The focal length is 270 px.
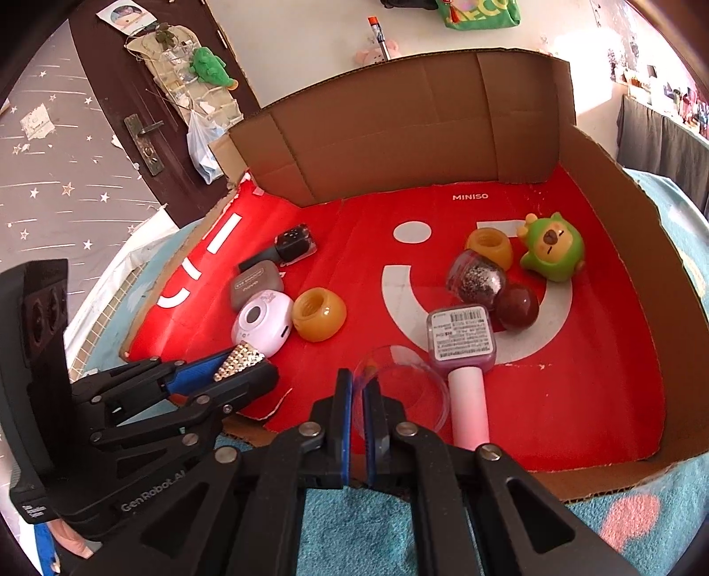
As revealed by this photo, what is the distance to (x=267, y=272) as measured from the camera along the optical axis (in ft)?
0.734

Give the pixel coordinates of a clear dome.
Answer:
[406, 385]

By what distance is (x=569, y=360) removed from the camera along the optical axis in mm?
113

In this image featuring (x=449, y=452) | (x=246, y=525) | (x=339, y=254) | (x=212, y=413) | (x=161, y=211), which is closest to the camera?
(x=246, y=525)

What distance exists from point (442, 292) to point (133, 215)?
0.841m

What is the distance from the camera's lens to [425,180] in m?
0.253

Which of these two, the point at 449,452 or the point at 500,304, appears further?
the point at 500,304

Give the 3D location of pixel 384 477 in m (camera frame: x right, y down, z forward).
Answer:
(0.008, 0.049, 0.067)

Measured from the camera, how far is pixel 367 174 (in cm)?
26.7

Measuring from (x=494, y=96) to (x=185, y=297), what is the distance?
340 millimetres

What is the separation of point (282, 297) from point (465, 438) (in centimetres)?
14.5

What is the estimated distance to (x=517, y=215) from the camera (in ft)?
0.638

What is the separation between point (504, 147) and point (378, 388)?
0.790ft

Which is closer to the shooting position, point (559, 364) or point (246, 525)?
point (246, 525)

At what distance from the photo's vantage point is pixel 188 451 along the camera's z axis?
0.244ft

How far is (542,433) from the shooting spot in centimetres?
9.9

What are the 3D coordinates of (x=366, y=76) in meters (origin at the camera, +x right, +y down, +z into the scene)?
(0.010, -0.206, 0.176)

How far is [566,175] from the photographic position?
0.550ft
